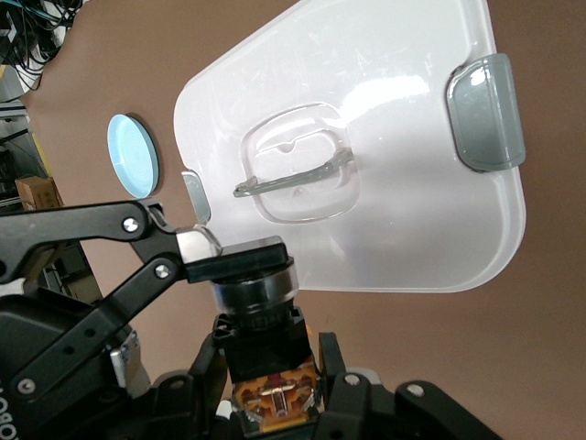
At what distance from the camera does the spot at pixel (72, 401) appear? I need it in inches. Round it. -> 5 in
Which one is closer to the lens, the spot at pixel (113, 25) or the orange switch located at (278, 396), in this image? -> the orange switch located at (278, 396)
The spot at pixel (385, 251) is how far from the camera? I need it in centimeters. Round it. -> 28 cm
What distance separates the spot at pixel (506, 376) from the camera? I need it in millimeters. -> 409 mm
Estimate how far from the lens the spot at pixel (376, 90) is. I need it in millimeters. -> 244 mm
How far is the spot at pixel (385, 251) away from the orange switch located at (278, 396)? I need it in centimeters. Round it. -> 18 cm
